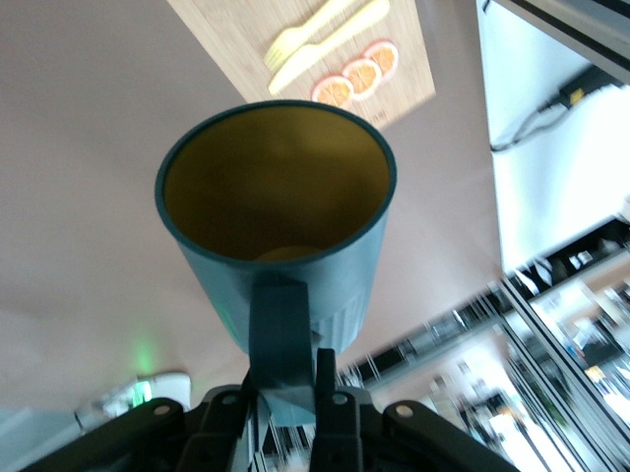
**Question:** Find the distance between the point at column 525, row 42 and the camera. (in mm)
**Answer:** 591 millimetres

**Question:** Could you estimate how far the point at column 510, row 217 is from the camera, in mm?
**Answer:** 1049 millimetres

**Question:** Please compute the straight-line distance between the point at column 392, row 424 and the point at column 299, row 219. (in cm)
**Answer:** 11.4 centimetres

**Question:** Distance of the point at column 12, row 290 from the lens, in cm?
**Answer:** 59.1 centimetres

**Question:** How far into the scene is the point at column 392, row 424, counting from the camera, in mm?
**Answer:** 106 millimetres

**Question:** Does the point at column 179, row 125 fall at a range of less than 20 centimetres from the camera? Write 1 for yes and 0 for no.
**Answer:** 0

